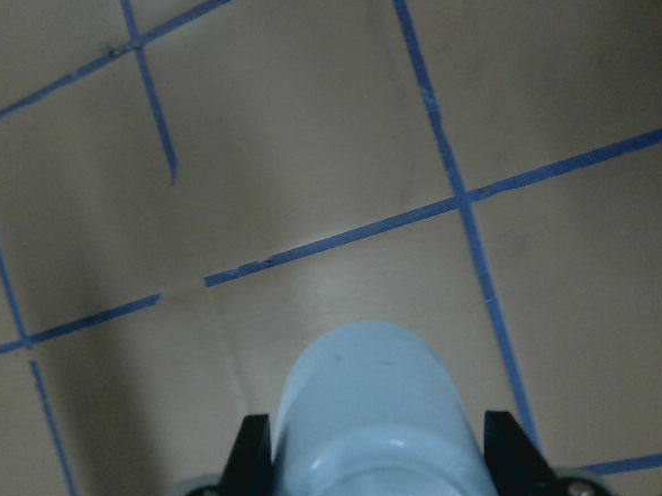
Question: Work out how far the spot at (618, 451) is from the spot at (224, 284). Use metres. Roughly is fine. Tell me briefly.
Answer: The real-world distance between the spot at (618, 451) and the spot at (224, 284) is approximately 0.36 m.

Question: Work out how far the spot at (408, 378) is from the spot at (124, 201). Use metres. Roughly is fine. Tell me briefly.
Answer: The real-world distance between the spot at (408, 378) and the spot at (124, 201) is approximately 0.44 m.

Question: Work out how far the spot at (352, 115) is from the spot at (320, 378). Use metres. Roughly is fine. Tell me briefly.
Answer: The real-world distance between the spot at (352, 115) and the spot at (320, 378) is approximately 0.32 m.

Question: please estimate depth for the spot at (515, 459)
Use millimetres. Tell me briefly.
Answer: The estimated depth of the spot at (515, 459) from the camera is 125 mm.

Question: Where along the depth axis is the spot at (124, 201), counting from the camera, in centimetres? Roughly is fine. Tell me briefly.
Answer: Measured from the camera, the spot at (124, 201) is 52 cm away.

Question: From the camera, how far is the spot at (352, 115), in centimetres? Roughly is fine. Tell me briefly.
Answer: The distance from the camera to the spot at (352, 115) is 45 cm.

